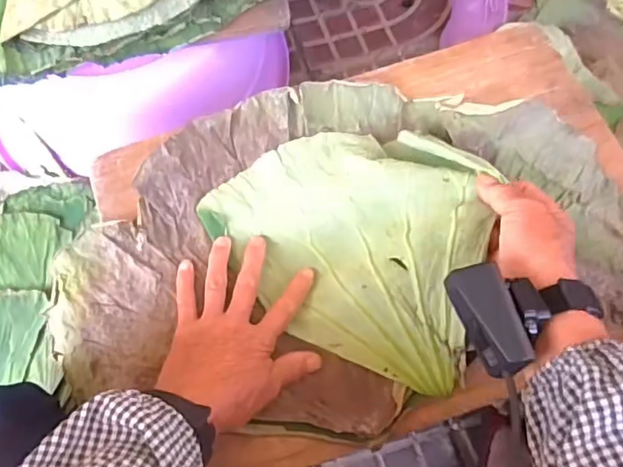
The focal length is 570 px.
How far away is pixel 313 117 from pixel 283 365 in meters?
0.239

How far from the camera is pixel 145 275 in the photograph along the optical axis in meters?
0.486

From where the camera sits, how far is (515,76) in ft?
1.979

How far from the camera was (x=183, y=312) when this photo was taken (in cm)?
47.3

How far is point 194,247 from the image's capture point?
50.7cm

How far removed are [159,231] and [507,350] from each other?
30.5 cm

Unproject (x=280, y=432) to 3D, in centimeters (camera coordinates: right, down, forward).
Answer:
(-2.6, 16.3, 46.3)

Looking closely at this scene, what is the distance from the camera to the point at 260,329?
452 mm

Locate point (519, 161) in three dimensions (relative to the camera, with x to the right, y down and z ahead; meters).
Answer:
(0.184, -0.065, 0.534)

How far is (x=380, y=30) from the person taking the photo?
974 mm

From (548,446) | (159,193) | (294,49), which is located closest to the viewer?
(548,446)

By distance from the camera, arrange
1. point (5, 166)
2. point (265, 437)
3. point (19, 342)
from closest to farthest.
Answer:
point (265, 437) → point (19, 342) → point (5, 166)

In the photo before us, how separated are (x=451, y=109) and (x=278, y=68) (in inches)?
16.32

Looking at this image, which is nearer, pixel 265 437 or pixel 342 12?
pixel 265 437

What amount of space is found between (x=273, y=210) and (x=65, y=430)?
0.263 m

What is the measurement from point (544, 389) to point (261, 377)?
0.629ft

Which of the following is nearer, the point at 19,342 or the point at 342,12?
the point at 19,342

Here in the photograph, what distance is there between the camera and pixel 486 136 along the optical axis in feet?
1.727

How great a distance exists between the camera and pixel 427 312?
0.470 meters

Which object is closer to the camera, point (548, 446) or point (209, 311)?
point (548, 446)

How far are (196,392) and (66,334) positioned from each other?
17.4 cm

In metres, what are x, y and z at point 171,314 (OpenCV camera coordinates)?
(-0.121, 0.070, 0.480)

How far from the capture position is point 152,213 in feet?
1.669
